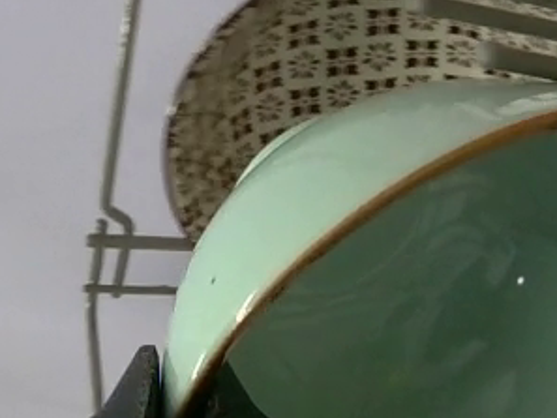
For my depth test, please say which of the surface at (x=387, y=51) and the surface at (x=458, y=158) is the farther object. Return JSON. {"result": "surface at (x=387, y=51)"}
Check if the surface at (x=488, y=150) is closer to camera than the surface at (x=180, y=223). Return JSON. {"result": true}
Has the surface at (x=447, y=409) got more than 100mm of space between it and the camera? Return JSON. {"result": true}
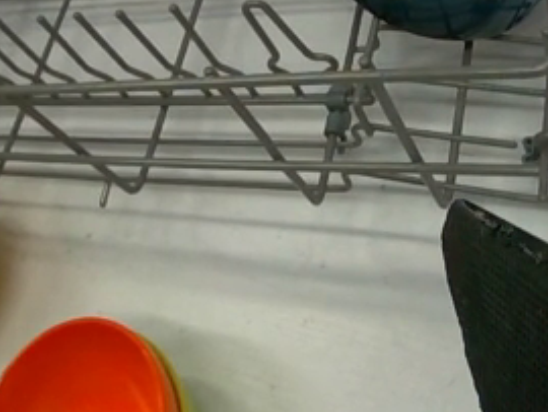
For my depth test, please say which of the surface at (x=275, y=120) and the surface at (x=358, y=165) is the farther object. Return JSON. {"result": "surface at (x=275, y=120)"}
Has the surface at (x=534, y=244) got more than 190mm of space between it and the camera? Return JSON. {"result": false}
